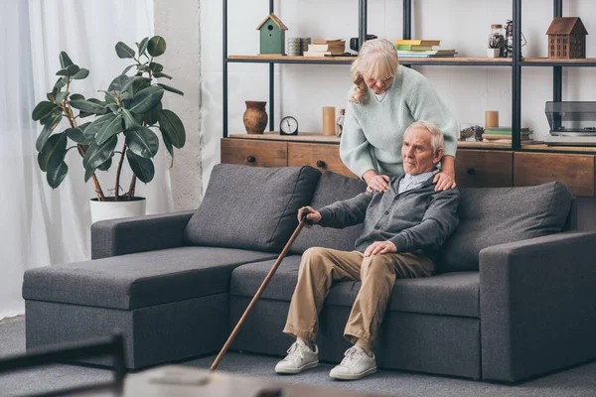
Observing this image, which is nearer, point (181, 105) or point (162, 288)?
point (162, 288)

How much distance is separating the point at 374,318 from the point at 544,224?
83 centimetres

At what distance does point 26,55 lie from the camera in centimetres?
702

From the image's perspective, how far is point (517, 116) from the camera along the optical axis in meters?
6.30

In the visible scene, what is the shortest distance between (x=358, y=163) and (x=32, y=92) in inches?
77.6

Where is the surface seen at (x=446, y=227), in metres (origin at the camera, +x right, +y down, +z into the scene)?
(0.58, 0.12, 5.40)

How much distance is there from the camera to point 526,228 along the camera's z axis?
17.8 feet

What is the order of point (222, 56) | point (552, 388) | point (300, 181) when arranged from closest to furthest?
point (552, 388), point (300, 181), point (222, 56)

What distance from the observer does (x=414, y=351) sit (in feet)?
17.2

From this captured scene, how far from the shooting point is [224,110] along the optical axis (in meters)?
7.57

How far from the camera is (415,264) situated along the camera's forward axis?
534cm

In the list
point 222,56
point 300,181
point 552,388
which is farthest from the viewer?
point 222,56

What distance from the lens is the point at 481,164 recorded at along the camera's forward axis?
6.30 meters

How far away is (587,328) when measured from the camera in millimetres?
5414

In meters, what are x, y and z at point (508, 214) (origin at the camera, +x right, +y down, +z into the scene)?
(0.85, 0.07, 5.53)

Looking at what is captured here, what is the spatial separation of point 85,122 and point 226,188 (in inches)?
40.7

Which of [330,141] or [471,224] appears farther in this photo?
[330,141]

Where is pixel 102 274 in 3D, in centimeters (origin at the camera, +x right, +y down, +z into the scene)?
(-77, 30, 544)

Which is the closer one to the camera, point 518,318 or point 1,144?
point 518,318

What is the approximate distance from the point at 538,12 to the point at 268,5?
1802 millimetres

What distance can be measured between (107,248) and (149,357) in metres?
0.90

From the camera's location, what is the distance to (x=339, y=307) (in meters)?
5.40

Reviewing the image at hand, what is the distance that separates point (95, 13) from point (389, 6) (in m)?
1.61
